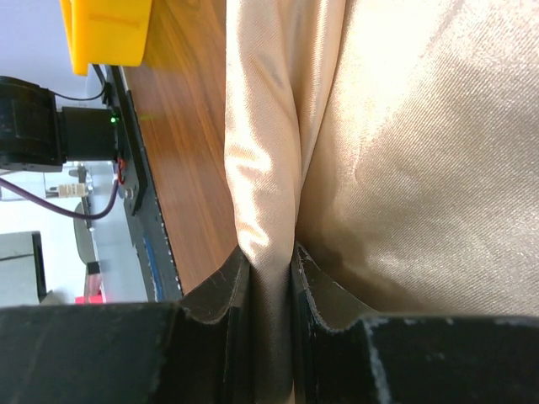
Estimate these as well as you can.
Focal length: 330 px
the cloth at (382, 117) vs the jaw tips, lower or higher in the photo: Higher.
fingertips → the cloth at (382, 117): 7.3 cm.
